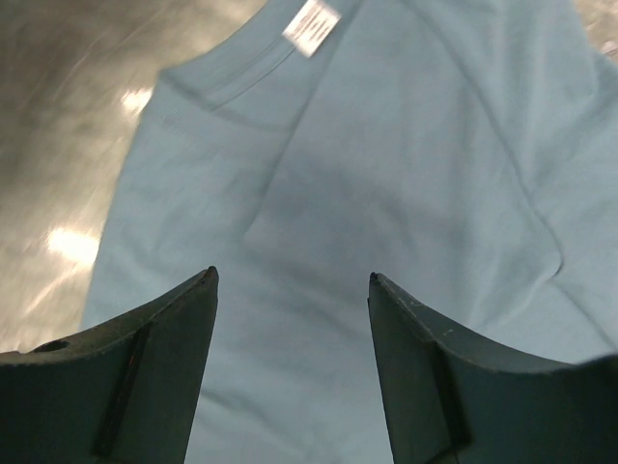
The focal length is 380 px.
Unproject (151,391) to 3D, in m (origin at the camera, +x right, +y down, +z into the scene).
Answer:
(-0.037, 0.037, 0.089)

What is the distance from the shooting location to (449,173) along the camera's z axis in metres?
0.252

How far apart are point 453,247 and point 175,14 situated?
0.743 feet

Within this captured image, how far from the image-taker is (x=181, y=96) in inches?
8.54

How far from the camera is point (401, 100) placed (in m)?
0.238

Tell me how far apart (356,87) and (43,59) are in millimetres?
176

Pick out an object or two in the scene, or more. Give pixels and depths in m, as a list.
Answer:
- cloth (387, 174): 0.245 m

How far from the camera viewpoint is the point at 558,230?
0.900 feet

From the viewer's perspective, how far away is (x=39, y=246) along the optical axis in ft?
0.721

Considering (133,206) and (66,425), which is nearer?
(66,425)

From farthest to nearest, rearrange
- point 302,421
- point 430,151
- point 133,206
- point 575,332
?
1. point 575,332
2. point 302,421
3. point 430,151
4. point 133,206

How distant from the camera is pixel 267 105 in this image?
0.740 feet

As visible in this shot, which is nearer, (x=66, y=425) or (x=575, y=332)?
(x=66, y=425)

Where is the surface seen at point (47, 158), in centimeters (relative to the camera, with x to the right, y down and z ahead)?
(-14.7, -4.3, 21.2)

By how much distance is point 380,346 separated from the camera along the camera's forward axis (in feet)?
0.416

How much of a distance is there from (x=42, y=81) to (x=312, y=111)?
15.0 centimetres

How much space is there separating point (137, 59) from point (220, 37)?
48 millimetres

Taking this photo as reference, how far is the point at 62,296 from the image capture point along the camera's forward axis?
0.745 feet
